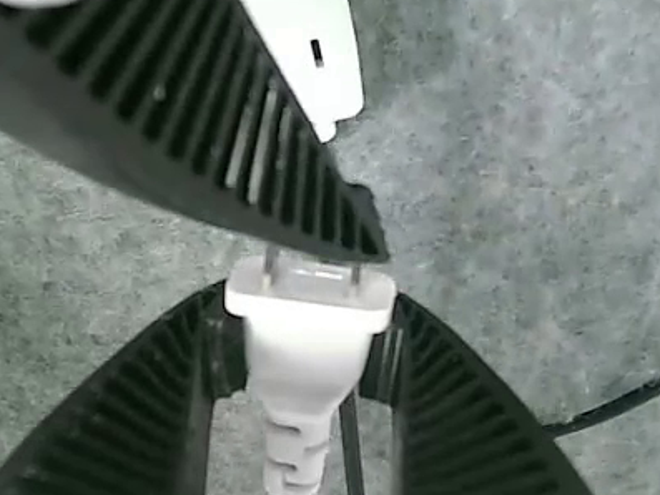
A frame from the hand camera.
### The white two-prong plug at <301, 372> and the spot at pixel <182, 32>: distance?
The distance from the white two-prong plug at <301, 372> to the spot at pixel <182, 32> is 69 millimeters.

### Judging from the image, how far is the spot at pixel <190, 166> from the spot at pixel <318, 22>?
The spot at pixel <190, 166> and the spot at pixel <318, 22> sit about 97 millimeters from each other.

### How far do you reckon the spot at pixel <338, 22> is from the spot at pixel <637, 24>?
A string stretched from the spot at pixel <338, 22> to the spot at pixel <637, 24> would measure 78 millimeters.

